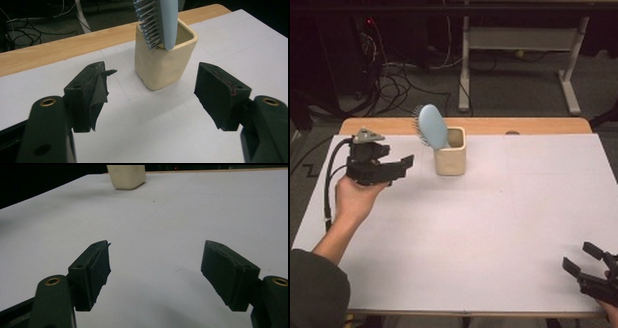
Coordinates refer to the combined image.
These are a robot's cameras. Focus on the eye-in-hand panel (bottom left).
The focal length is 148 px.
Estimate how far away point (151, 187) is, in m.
0.383
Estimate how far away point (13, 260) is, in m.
0.230
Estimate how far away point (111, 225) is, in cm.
26.3
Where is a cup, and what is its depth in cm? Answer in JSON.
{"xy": [125, 176], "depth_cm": 37.0}
